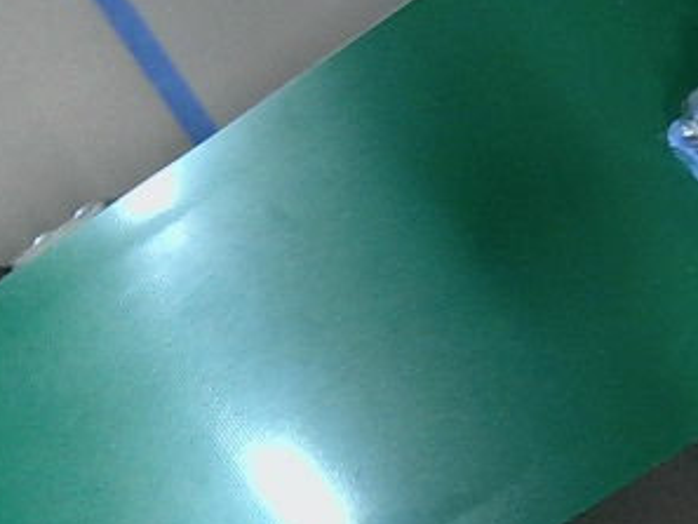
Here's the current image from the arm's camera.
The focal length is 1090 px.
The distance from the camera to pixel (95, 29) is 40 centimeters.
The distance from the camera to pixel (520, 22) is 31 centimeters.
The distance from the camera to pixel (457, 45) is 31 centimeters.
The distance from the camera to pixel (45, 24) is 40 centimeters.
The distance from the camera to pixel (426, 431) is 32 centimeters.
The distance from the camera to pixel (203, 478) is 33 centimeters.
